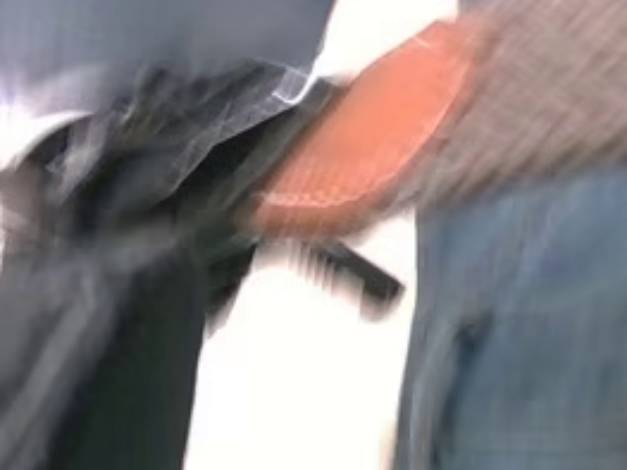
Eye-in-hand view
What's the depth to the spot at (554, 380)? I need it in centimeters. About 22.5 cm from the camera.
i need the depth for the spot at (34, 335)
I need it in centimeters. Roughly 7.3 cm from the viewpoint.
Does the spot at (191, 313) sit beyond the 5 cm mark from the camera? Yes.
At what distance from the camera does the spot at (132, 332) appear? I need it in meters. Estimated at 0.077 m.
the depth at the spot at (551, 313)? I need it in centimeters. Approximately 23.5 cm.
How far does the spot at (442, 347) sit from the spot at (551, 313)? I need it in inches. roughly 2.8 in
